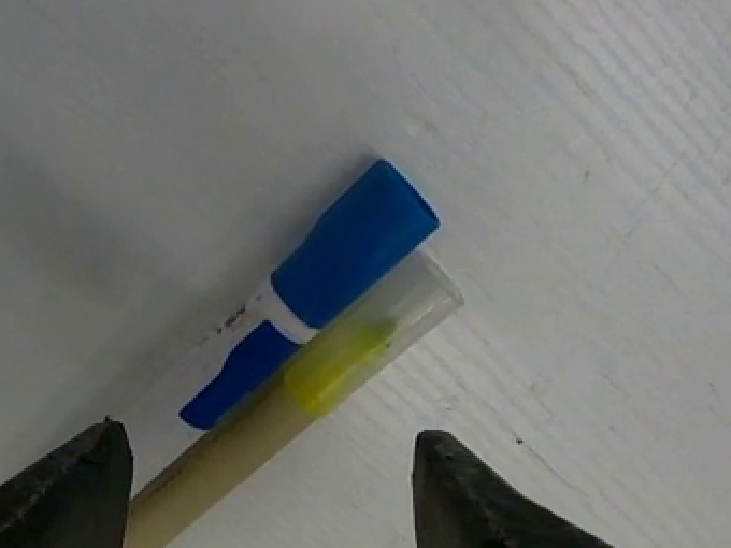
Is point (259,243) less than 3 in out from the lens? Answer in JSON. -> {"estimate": false}
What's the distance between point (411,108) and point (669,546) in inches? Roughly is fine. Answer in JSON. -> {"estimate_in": 5}
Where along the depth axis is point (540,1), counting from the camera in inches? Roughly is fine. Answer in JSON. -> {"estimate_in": 6}
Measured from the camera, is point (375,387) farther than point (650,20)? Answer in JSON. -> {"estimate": true}
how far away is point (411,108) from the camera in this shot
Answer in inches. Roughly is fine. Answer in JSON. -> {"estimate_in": 6}
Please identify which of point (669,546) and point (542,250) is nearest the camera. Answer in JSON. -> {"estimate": "point (542,250)"}
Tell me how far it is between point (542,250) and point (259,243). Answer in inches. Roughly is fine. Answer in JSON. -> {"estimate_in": 2}
